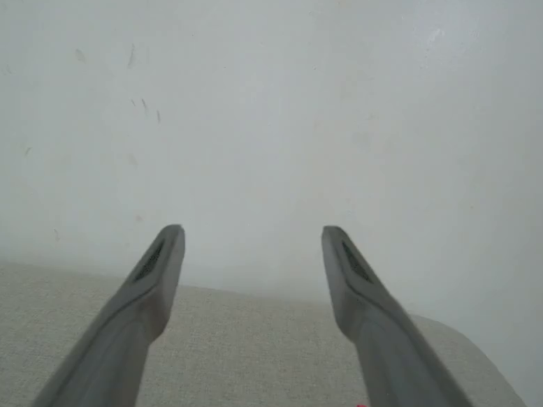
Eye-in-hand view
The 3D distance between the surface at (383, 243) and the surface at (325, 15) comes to 12.2 in.
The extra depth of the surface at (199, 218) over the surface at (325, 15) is 4.3 in.
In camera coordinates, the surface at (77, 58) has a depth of 15.2 in.
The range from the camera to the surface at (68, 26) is 14.6 in.
